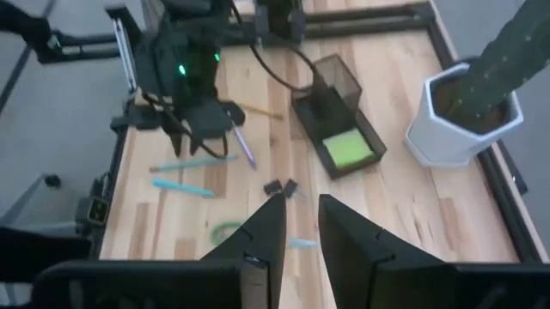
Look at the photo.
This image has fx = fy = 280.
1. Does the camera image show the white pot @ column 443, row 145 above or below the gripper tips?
above
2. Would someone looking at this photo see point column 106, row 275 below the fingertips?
yes
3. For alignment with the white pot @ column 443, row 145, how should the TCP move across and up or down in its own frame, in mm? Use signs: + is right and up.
266, -87
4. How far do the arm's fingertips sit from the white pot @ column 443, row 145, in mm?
437
